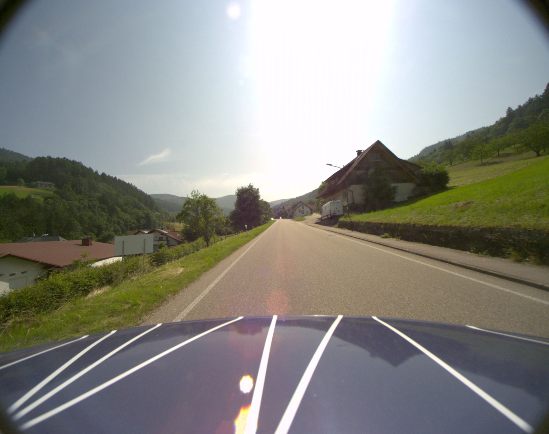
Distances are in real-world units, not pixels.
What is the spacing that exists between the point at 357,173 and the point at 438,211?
74.9 feet

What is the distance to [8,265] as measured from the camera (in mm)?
17336

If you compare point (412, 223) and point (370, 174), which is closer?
point (412, 223)

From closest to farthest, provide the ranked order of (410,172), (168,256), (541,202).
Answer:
(541,202) < (168,256) < (410,172)

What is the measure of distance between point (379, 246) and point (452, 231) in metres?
2.92

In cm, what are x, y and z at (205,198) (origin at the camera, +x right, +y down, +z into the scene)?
(-942, -279, 2612)

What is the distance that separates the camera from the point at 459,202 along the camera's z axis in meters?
9.27

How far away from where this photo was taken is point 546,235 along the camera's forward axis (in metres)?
4.80

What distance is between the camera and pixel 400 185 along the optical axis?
3113cm

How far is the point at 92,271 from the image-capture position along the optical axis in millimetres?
13015

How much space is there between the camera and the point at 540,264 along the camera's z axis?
15.8 ft

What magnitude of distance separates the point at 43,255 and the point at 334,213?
37.8 m

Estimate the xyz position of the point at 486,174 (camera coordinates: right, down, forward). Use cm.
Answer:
(4574, -974, 4174)

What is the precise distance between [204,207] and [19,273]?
702 inches

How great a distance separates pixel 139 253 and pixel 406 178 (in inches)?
1439

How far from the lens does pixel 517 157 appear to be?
5922cm

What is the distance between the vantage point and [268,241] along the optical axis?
560 inches

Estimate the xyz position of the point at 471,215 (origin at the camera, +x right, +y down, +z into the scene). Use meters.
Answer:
(7.55, -0.13, 7.42)

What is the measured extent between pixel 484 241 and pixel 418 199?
2668 centimetres

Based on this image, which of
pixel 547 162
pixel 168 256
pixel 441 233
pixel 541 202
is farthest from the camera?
pixel 547 162

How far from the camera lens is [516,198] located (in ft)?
22.3

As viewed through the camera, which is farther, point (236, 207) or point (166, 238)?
point (166, 238)

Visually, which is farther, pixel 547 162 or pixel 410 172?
pixel 547 162
